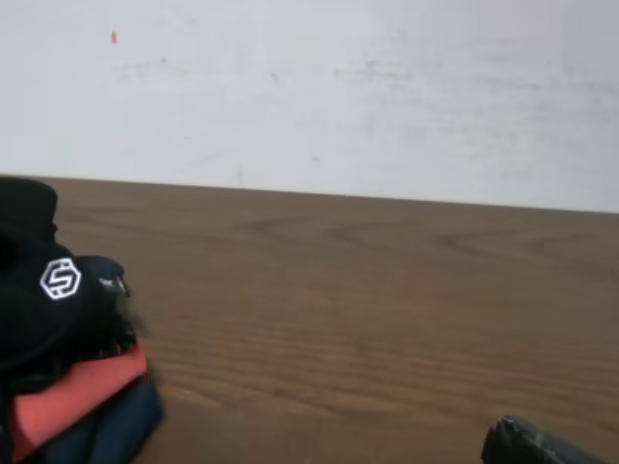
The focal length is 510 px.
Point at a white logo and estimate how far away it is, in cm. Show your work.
Pixel: (61, 279)
Edge pixels: (49, 262), (71, 295)
Size in the image = sqrt((71 - 49)^2 + (295 - 262)^2) = 40 px
Actual size ≈ 1.9 cm
Distance = focal length * actual size / size in the image = 510 * 1.9 / 40 = 24.2 cm
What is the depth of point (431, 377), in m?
0.35
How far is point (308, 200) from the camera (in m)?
0.59
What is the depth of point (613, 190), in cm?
58.8
